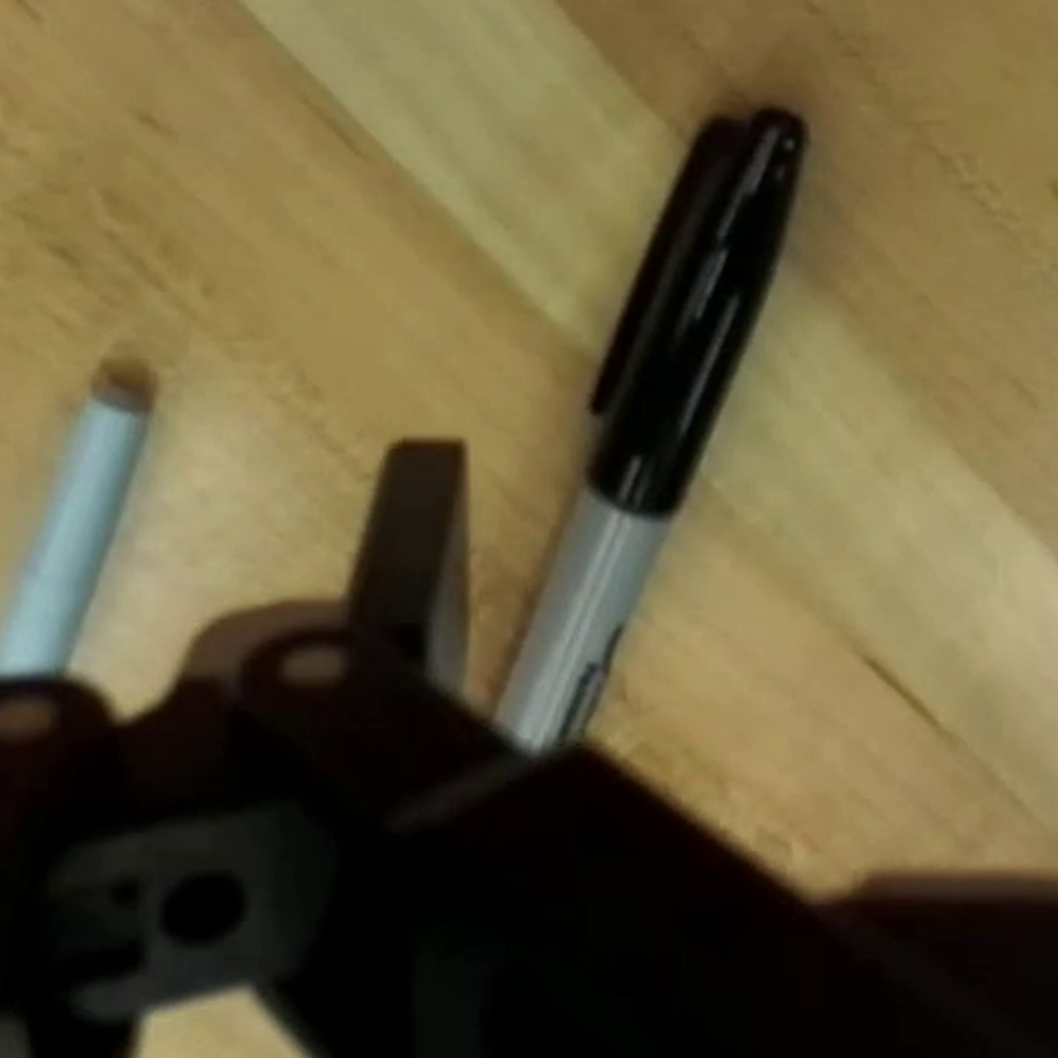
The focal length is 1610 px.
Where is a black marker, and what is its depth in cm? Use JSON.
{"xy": [700, 326], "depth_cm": 19.0}
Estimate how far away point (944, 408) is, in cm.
21.0
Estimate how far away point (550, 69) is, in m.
0.19
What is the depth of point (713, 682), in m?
0.22
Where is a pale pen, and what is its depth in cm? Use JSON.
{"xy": [73, 531], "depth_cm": 18.8}
